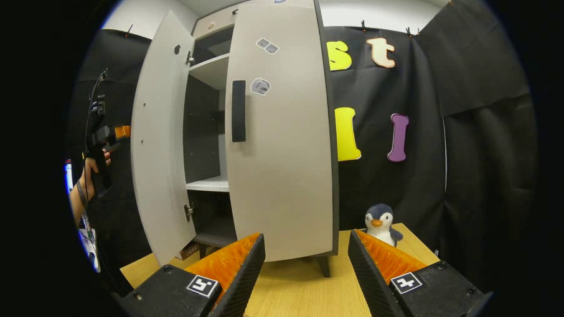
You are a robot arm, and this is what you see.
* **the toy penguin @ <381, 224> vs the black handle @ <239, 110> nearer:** black handle
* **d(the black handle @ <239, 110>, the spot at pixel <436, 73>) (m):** 1.21
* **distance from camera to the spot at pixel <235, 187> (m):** 0.40
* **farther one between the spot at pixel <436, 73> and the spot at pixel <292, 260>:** spot at pixel <436, 73>
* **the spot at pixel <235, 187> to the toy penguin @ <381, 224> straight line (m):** 0.43
